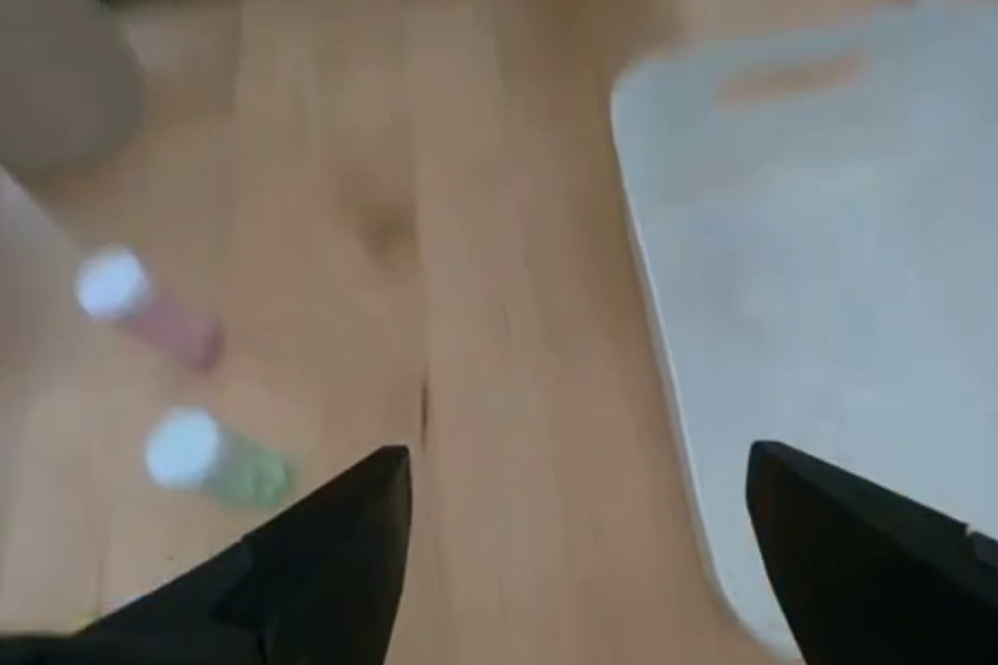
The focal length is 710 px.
- the white cap at (112, 281) distance to camera: 26cm
- the white cap at (112, 281) real width: 3cm
